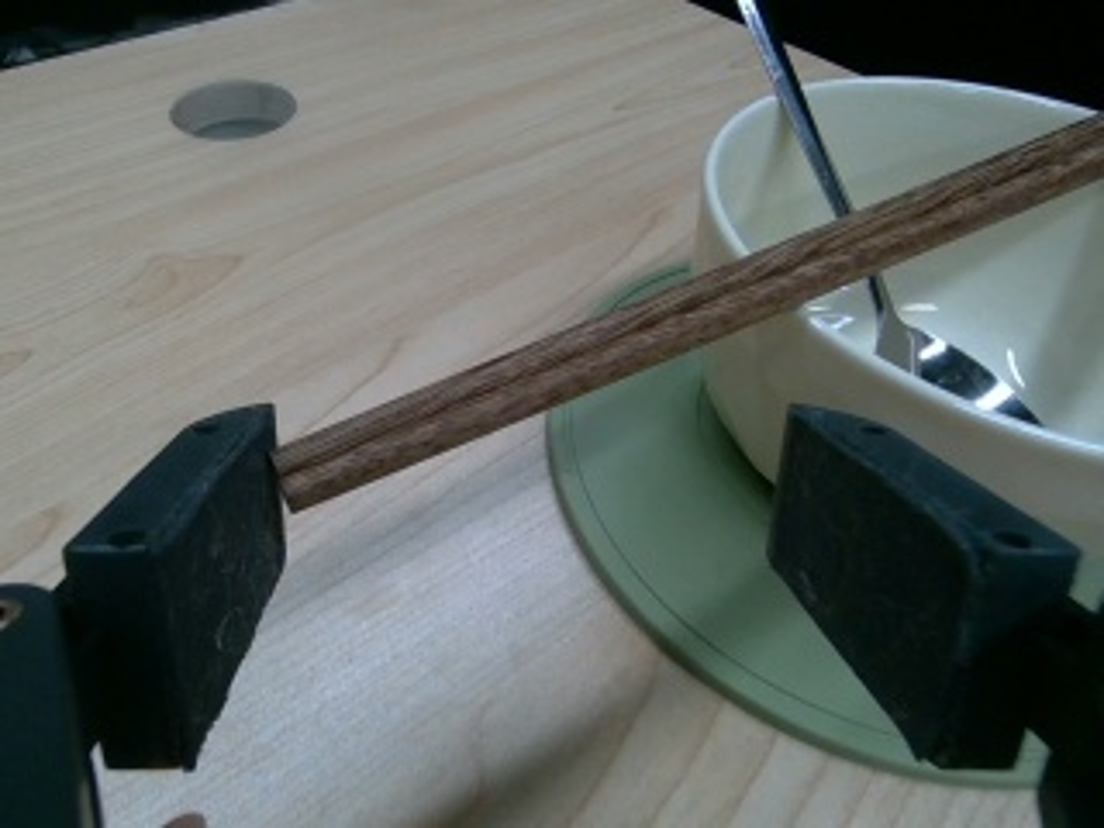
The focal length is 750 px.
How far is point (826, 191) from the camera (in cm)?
17.4
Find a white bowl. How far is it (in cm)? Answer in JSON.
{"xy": [1050, 294], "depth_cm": 18.6}
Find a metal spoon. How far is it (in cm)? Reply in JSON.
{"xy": [909, 346], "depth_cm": 17.1}
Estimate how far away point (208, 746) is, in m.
0.141
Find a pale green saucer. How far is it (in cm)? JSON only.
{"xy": [660, 491], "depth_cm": 17.8}
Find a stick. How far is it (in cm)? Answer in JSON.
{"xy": [495, 398], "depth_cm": 10.2}
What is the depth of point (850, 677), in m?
0.150
